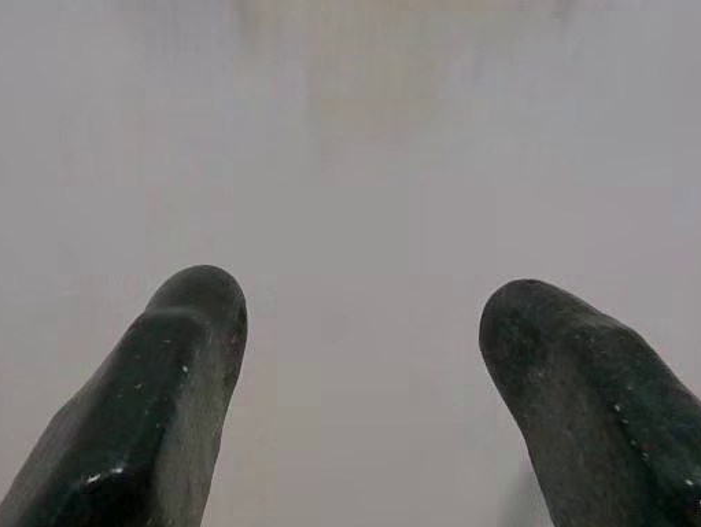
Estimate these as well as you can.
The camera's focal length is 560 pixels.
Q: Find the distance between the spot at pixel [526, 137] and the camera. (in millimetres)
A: Looks like 165mm.
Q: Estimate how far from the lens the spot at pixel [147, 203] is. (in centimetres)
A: It's 16.8cm away.
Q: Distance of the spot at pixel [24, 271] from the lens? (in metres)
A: I'd estimate 0.177m.
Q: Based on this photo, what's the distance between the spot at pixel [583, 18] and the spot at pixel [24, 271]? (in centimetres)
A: 18.2cm or so.
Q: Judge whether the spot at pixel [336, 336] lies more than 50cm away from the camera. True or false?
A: False
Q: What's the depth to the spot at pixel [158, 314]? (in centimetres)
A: I'd say 7.8cm.
